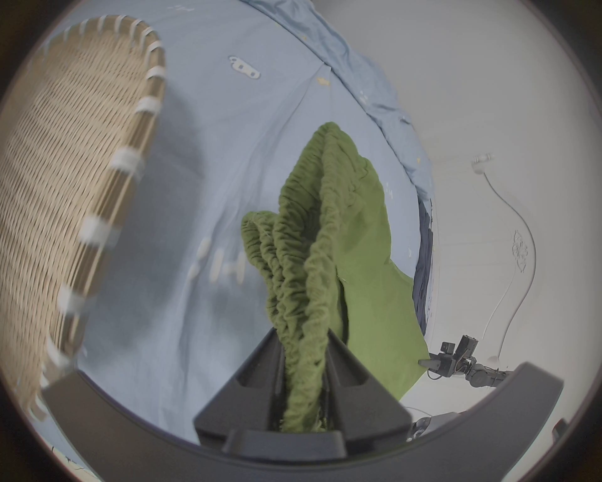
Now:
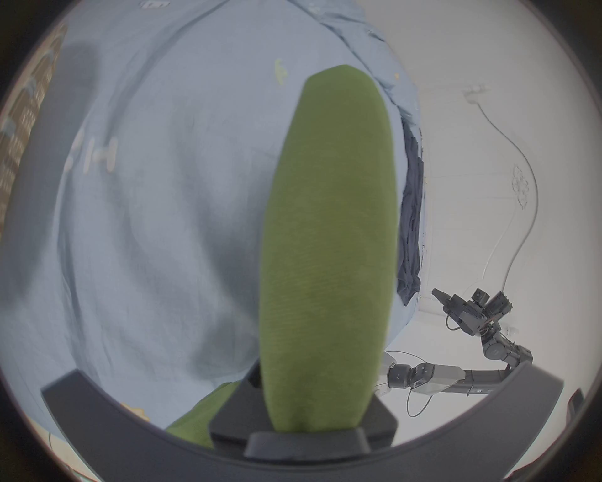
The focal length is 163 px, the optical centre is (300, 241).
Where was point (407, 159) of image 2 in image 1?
[420, 235]
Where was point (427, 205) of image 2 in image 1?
[434, 271]
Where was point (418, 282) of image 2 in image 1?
[423, 345]
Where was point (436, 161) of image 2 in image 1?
[444, 230]
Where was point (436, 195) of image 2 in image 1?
[443, 262]
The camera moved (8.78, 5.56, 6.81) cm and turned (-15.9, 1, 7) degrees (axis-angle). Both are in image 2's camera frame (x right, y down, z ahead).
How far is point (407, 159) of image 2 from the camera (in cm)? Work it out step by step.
Match in image 1: (420, 235)
Lens distortion: too large to triangulate
Depth ≈ 50.3 cm
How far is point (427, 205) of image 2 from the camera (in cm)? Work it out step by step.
Match in image 1: (434, 271)
Lens distortion: too large to triangulate
Depth ≈ 74.7 cm
